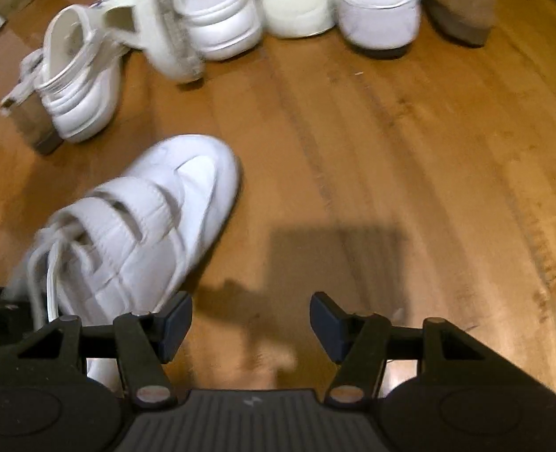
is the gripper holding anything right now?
it doesn't look like it's gripping anything, since the space between its two fingers is empty, though a white shoe is right by the left one.
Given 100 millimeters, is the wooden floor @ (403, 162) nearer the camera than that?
no
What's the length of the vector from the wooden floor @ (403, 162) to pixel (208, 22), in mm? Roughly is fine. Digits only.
226
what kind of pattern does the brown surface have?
it has a wood look, with long seams running between the planks.
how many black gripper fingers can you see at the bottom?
two of them
